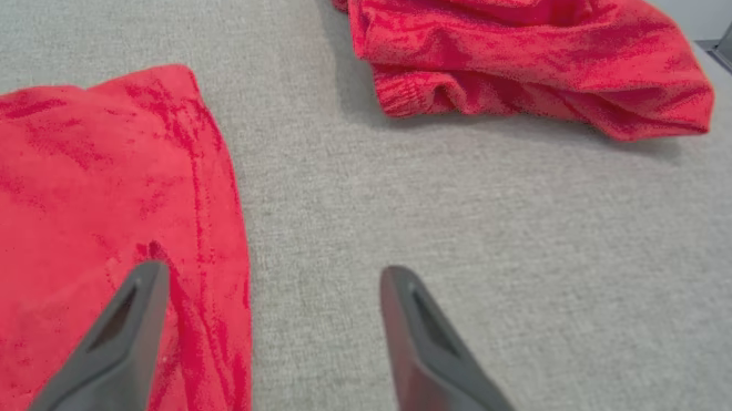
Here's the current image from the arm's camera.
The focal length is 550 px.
What's the as-the-crow-flies distance from the spot at <114, 140> to the spot at <126, 140>, in m? Leave out the unit.
0.005

Can you tell how far the spot at <438, 389> is from the camera, in m? Leave out the unit.
0.079

Which one's nearer, the spot at <225, 355> or the spot at <367, 293>?
spot at <225, 355>

How far back from the lens is the spot at <386, 230>, in m? Leave out the unit.
0.201

Quick one: depth of the spot at <126, 140>, in m? Leave out the unit.
0.203

how far the spot at <367, 293> from the spot at <363, 274>
(Unit: m) Leave out the unit.
0.008

Give me the range from the camera to the spot at <363, 274>. (Unit: m) Leave out the unit.
0.187

